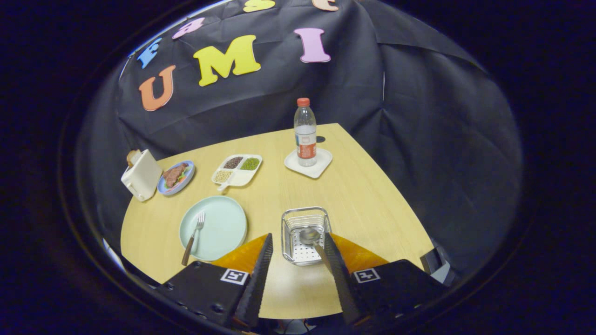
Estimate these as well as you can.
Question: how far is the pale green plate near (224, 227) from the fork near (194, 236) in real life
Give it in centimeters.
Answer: The Euclidean distance from the fork near (194, 236) to the pale green plate near (224, 227) measures 10.0 cm.

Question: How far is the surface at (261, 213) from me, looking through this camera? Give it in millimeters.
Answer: From the viewpoint of this photo, the surface at (261, 213) is 348 mm away.

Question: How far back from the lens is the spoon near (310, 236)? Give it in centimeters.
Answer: Looking through the camera, the spoon near (310, 236) is about 26.7 cm away.

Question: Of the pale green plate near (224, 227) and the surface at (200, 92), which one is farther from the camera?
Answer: Comparing the pale green plate near (224, 227) and the surface at (200, 92), the more distant object is the surface at (200, 92).

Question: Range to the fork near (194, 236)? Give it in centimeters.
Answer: In camera coordinates, the fork near (194, 236) has a depth of 27.2 cm.

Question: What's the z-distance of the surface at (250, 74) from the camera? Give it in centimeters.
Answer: Relative to the camera, the surface at (250, 74) sits at a depth of 59.7 cm.

